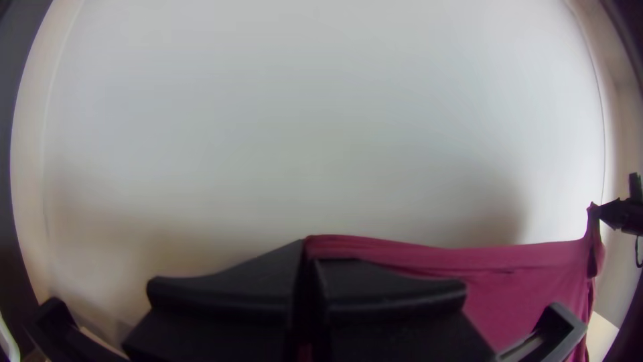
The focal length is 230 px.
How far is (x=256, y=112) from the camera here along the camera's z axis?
24.8 cm

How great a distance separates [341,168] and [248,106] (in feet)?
0.417

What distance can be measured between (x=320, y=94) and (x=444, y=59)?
0.186m

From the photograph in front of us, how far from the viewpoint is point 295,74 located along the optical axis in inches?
9.55

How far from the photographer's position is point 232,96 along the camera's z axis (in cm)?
24.5

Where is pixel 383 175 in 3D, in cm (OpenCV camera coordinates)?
(9.1, -1.1, 25.9)

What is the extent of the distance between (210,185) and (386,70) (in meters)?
0.252

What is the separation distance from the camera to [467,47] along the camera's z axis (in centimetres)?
23.5

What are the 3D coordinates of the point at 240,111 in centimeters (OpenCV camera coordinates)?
(-7.4, -8.4, 24.8)

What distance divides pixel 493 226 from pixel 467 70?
0.798 ft

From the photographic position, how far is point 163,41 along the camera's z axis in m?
0.226

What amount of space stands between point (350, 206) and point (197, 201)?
0.602ft

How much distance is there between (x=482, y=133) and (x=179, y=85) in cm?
41.5

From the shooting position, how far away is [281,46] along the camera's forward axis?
0.237m

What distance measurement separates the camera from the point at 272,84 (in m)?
0.244

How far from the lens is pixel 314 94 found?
0.246m

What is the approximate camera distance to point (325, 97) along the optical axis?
24.7cm

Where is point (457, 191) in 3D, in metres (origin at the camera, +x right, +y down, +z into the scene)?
(0.205, 0.008, 0.263)
